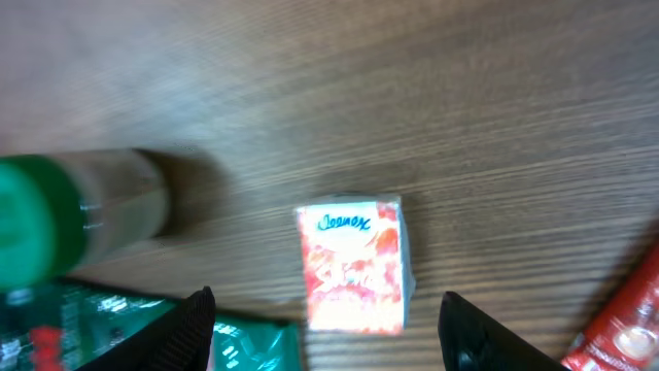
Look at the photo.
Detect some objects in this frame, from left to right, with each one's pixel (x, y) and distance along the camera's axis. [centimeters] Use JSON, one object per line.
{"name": "green-lidded container", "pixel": [60, 212], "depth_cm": 15.9}
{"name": "green snack bag", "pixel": [61, 324], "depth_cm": 26.9}
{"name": "red snack bag", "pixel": [358, 278], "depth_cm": 17.1}
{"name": "red snack bag", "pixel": [625, 335], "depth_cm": 16.3}

